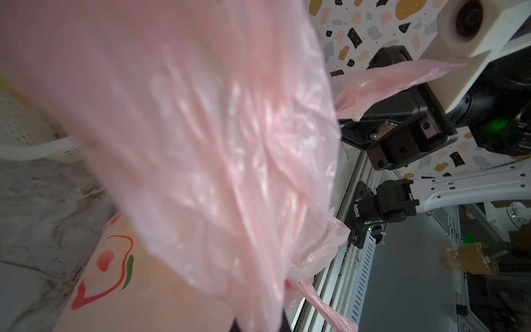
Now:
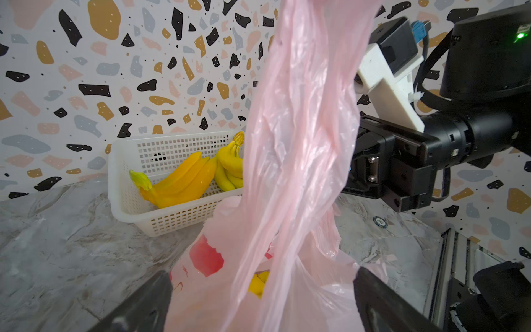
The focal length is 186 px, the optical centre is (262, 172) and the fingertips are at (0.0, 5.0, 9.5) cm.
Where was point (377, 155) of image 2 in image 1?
[399, 123]
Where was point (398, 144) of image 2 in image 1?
[421, 117]
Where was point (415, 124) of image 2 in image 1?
[452, 104]
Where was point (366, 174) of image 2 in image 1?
[370, 131]
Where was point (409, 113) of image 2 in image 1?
[461, 92]
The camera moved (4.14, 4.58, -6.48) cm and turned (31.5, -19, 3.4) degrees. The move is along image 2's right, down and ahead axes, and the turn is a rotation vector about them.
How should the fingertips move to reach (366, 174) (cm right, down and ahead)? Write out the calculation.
Match in image 1: (370, 131)
Lens distortion: small
With the camera's turn undone = (370, 131) rotated by (-31.5, 19, -3.4) degrees = (482, 230)
Disparity in x = 482 − 366 = 116 px
Pixels from centre = 482 − 262 = 220 px
Depth = (focal length × move right − pixels from centre × move ahead) / disparity = (186 × 4.14 − 220 × (-6.48)) / 116 = (770.04 − (-1425.6)) / 116 = 2195.64 / 116 = 18.9 cm
Right of the camera = (x − centre x) × depth / focal length = (366 − 262) × 18.9 / 186 = 10.6 cm
Down from the camera = (y − centre y) × depth / focal length = (174 − 172) × 18.9 / 186 = 0.2 cm
From the fingertips = (right, down, depth) − fingertips = (10.6, 0.2, 18.9) − (0.0, 5.0, 9.5) = (10.6, -4.8, 9.4) cm
Would the fingertips close on that exact spot? no
